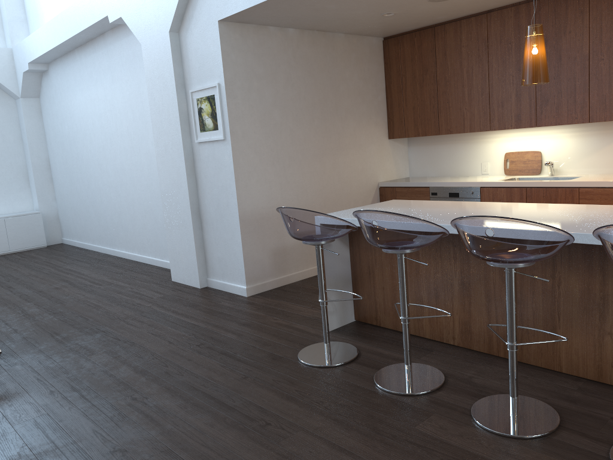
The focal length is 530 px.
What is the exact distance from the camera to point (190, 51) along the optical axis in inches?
198

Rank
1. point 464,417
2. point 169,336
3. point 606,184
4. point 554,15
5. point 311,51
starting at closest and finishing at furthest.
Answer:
point 464,417
point 169,336
point 606,184
point 554,15
point 311,51

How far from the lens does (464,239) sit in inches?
95.4

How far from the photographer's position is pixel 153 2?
5195 millimetres

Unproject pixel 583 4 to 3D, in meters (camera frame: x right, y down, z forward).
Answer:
(2.35, -1.92, 4.51)

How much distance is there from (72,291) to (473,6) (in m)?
5.04

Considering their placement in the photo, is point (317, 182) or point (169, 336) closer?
point (169, 336)

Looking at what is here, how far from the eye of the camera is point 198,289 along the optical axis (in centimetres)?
545

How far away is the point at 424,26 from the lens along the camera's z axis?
5.68 metres

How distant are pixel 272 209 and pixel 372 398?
8.71 feet

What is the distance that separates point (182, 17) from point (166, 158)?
4.59ft

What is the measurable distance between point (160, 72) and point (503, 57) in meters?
3.37

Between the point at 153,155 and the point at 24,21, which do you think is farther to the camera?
the point at 24,21

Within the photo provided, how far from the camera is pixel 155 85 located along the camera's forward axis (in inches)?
214

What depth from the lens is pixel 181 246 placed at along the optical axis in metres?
5.62

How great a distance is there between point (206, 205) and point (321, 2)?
2.19 metres

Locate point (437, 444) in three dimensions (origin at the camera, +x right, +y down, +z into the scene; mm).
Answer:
(587, 964, 2383)

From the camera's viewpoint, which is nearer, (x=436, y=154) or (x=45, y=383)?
(x=45, y=383)

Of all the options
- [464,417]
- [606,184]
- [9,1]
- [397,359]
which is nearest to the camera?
[464,417]

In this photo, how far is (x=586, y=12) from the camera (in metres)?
4.51

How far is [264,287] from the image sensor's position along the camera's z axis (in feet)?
16.9

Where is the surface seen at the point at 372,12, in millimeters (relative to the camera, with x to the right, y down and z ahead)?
(601, -1978, 4826)

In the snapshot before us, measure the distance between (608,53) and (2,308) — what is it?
613cm
